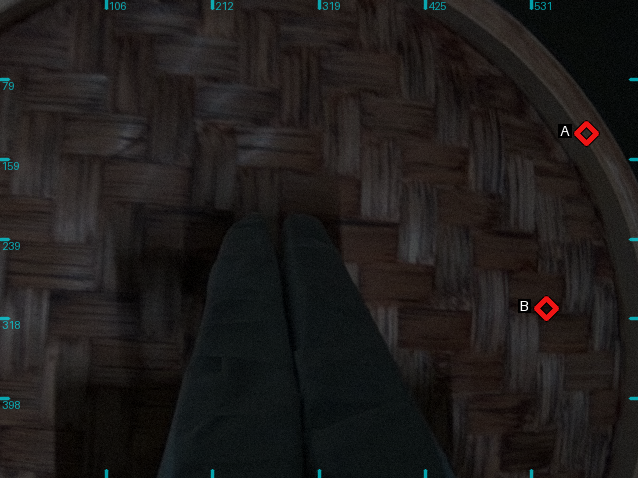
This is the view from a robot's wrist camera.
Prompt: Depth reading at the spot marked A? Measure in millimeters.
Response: 192

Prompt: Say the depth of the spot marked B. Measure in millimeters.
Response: 192

